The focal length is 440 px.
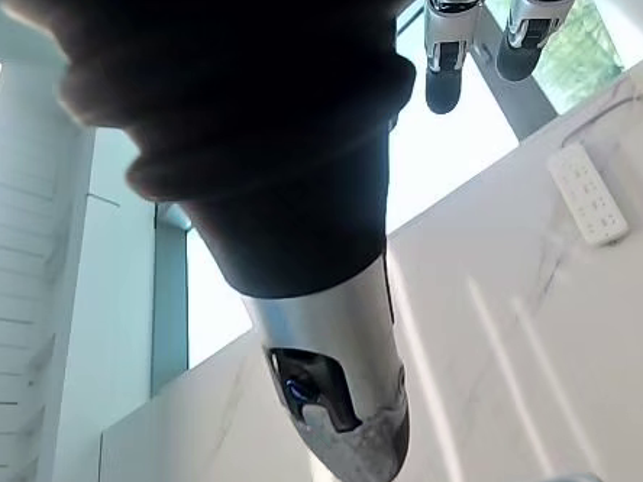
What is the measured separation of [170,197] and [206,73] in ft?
0.05

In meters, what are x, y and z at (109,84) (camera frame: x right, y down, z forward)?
(-0.021, -0.016, 0.044)

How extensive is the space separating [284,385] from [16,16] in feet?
0.21

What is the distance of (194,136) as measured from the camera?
1.91 inches

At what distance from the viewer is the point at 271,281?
0.06 meters

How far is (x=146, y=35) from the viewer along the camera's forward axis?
0.04 metres

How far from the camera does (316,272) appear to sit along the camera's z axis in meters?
0.06

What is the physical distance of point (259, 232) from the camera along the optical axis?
5.7 centimetres

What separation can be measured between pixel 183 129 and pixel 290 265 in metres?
0.02

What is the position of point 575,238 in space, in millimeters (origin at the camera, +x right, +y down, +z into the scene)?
(370, -3, 635)

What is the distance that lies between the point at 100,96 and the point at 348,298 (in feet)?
0.14

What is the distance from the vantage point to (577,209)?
647 mm

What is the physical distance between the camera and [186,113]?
47mm

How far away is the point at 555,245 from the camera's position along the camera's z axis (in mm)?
650

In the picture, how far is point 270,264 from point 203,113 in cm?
2.2

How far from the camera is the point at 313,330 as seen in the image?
2.72 inches

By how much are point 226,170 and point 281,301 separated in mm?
22

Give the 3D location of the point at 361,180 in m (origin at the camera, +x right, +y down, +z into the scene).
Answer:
(0.005, -0.008, 0.057)
